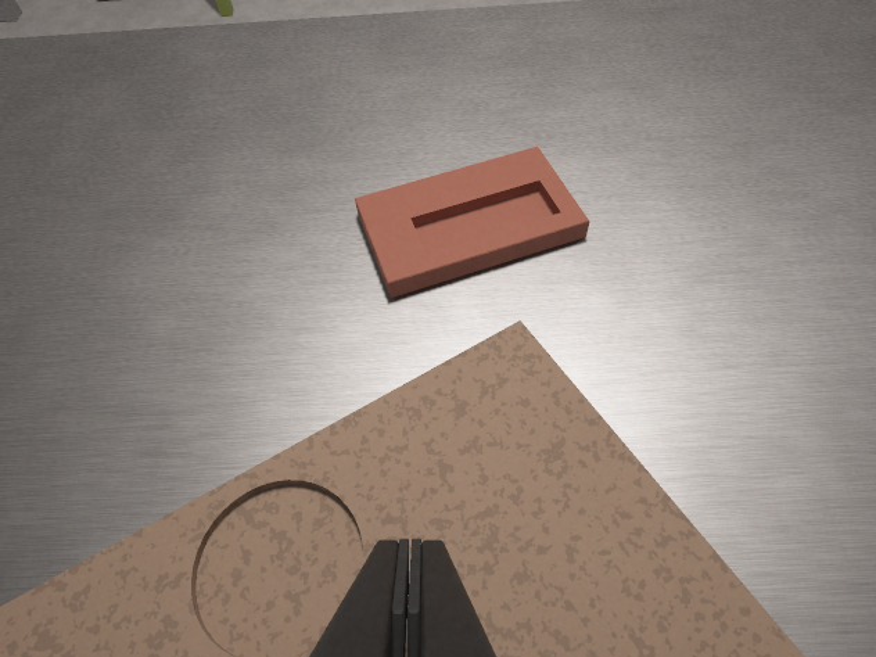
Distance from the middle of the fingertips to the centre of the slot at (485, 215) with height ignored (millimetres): 184
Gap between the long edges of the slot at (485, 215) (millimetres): 26
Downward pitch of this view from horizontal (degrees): 56
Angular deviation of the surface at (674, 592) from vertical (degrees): 90
